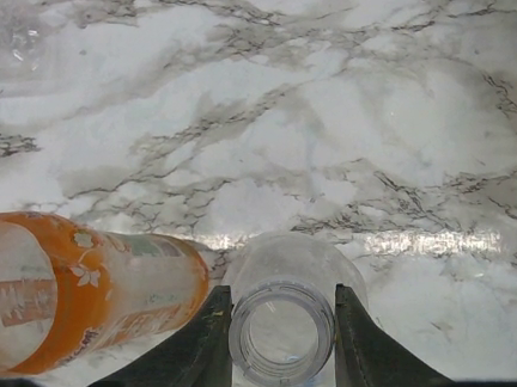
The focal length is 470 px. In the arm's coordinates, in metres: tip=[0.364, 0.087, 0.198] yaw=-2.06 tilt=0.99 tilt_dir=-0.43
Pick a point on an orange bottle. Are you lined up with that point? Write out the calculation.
Orange bottle: pixel (29, 290)
Going straight down, the gripper lands at: (287, 298)
Offset right in the picture ≈ -0.086 m
Offset up in the picture ≈ 0.004 m
Picture right, in the arm's axes = (cos(yaw), sin(yaw)) = (cos(-2.06), sin(-2.06)) = (-0.470, -0.883)
Picture up, in the arm's axes = (-sin(yaw), cos(yaw)) = (0.883, -0.470)
Move = offset right × picture right + offset up × picture up = -0.086 × (-0.470, -0.883) + 0.004 × (0.883, -0.470) = (0.044, 0.074) m
Goal = tip + move = (0.364, 0.087) + (0.044, 0.074) = (0.408, 0.161) m
Length of the move = √(0.044² + 0.074²) = 0.086 m
Lined up (within 0.02 m)? 0.086 ≥ 0.02, so no
